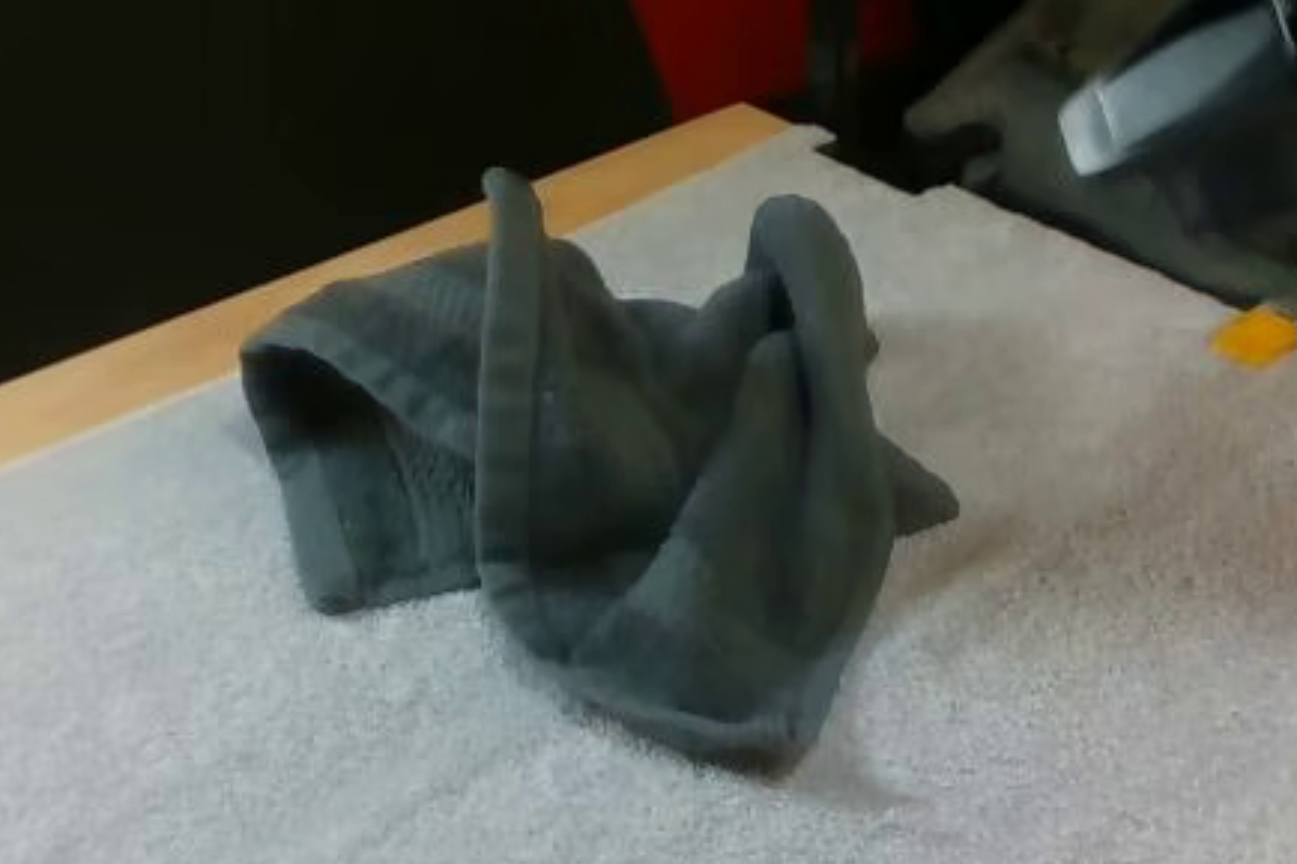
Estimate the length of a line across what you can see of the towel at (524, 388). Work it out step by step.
Physical span ≈ 21.7 cm
Edge pixels: (304, 302), (894, 534)
Apparent span = √((894 − 304)² + (534 − 302)²) = 634 px
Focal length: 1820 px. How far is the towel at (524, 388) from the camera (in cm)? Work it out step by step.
Distance from the camera = focal length × physical span / apparent span = 1820 × 21.7 / 634 = 62.3 cm
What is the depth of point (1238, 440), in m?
0.668
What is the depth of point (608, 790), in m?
0.524
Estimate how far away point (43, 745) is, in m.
0.535
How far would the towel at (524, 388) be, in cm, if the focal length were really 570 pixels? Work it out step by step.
Distance from the camera = focal length × physical span / apparent span = 570 × 21.7 / 634 = 19.5 cm
